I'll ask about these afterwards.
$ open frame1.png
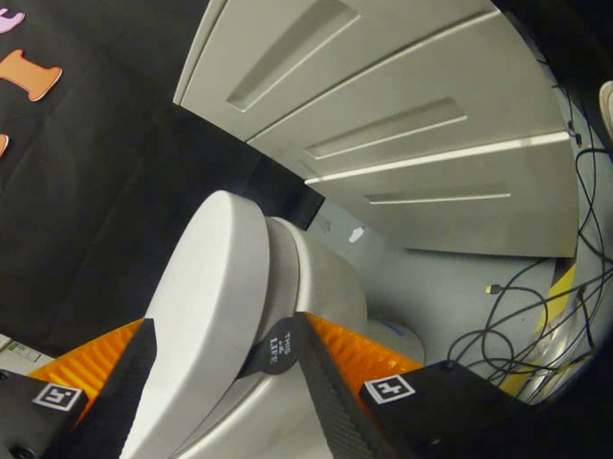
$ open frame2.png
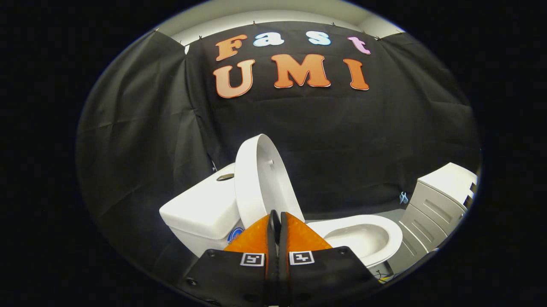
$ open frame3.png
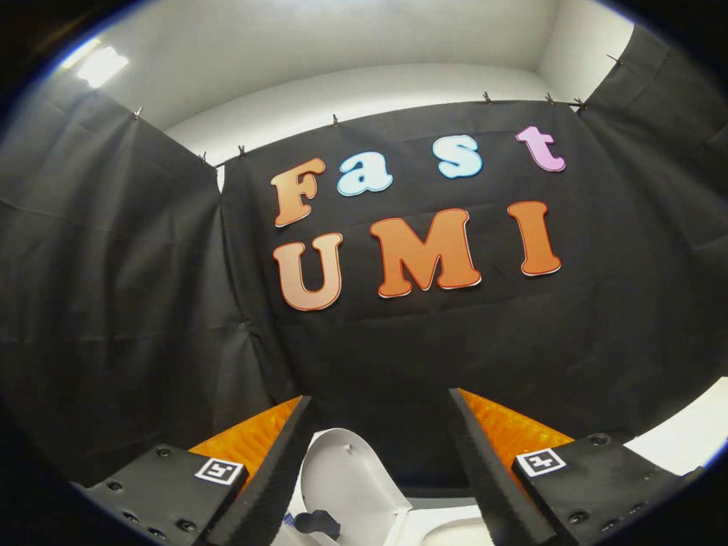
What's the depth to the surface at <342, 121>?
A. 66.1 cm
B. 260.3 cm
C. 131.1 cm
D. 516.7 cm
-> C
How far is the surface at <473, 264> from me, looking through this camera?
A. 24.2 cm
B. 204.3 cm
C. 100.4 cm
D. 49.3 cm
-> C
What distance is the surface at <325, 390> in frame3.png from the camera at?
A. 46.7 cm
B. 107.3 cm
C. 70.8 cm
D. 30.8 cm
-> B
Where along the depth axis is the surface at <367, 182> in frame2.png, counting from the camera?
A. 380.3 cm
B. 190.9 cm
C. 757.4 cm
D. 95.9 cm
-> D
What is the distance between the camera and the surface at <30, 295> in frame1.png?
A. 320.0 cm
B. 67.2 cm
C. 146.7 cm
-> B
